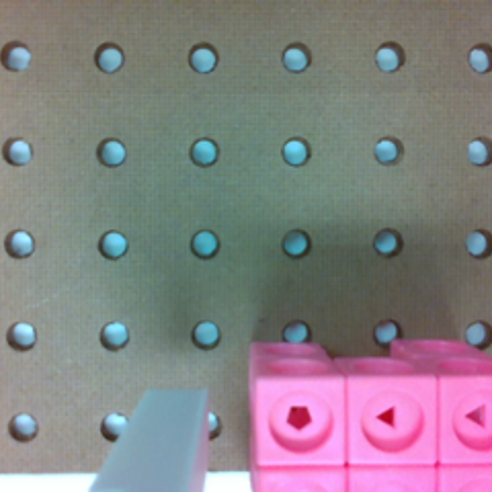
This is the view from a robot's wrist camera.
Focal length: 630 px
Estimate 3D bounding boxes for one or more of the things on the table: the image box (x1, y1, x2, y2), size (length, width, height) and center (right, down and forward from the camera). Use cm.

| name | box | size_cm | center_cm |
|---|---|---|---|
| pink plastic cube | [250, 357, 344, 467] | [2.0, 1.9, 4.1] | [1.1, 3.6, 15.5] |
| pink plastic cube | [336, 357, 437, 465] | [2.0, 1.9, 4.1] | [3.1, 3.6, 15.6] |

